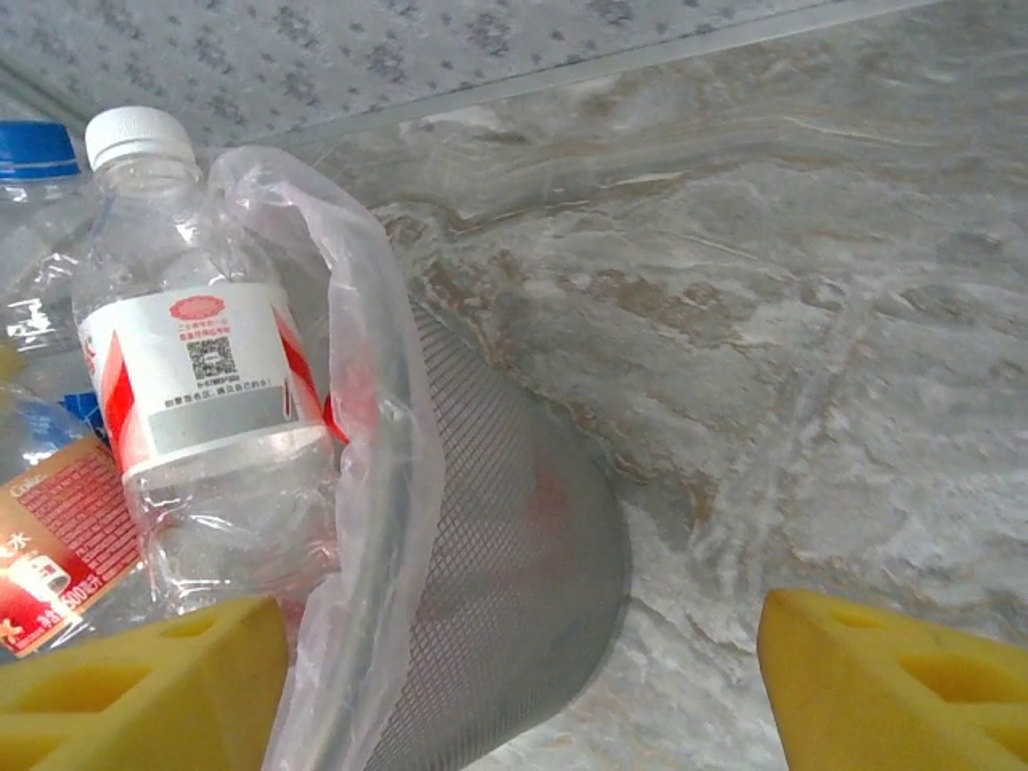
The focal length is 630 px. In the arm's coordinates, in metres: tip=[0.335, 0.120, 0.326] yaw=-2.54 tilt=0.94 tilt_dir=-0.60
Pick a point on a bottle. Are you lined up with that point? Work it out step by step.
Bottle: pixel (187, 330)
Spot straight below the gripper: (763, 644)
Offset right in the image ≈ -0.110 m
Offset up in the image ≈ 0.083 m
Image right, in the arm's axes = (cos(yaw), sin(yaw)) = (cos(-2.54), sin(-2.54)) = (-0.824, -0.566)
Image up, in the arm's axes = (-sin(yaw), cos(yaw)) = (0.566, -0.824)
Move = offset right · image right + offset up · image up = -0.110 · (-0.824, -0.566) + 0.083 · (0.566, -0.824) = (0.138, -0.006) m
New position = tip + move = (0.335, 0.120) + (0.138, -0.006) = (0.473, 0.114) m
Distance to move = √(0.138² + (-0.006)²) = 0.138 m
Lined up (within 0.02 m)? 0.138 ≥ 0.02, so no
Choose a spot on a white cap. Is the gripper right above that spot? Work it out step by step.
White cap: pixel (119, 132)
Spot straight below the gripper: (763, 644)
Offset right in the image ≈ -0.136 m
Offset up in the image ≈ 0.152 m
Image right, in the arm's axes = (cos(yaw), sin(yaw)) = (cos(-2.54), sin(-2.54)) = (-0.824, -0.566)
Image up, in the arm's axes = (-sin(yaw), cos(yaw)) = (0.566, -0.824)
Move = offset right · image right + offset up · image up = -0.136 · (-0.824, -0.566) + 0.152 · (0.566, -0.824) = (0.198, -0.048) m
New position = tip + move = (0.335, 0.120) + (0.198, -0.048) = (0.533, 0.072) m
Distance to move = √(0.198² + (-0.048)²) = 0.204 m
Lined up (within 0.02 m)? 0.204 ≥ 0.02, so no
